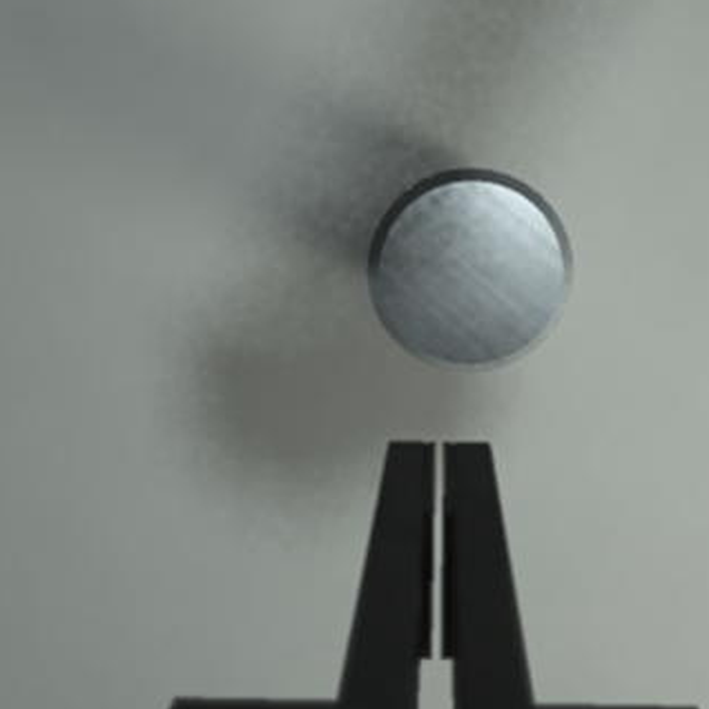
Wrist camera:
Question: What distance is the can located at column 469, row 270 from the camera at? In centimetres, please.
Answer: I'd say 21.7 cm.

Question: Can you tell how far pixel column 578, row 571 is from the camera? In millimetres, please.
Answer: 372 mm from the camera.

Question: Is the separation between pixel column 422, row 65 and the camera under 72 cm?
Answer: yes

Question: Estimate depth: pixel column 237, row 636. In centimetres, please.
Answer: Maybe 40.4 cm.

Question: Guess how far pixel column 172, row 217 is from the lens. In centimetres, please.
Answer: Roughly 34.7 cm.

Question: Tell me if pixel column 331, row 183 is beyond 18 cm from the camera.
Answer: yes

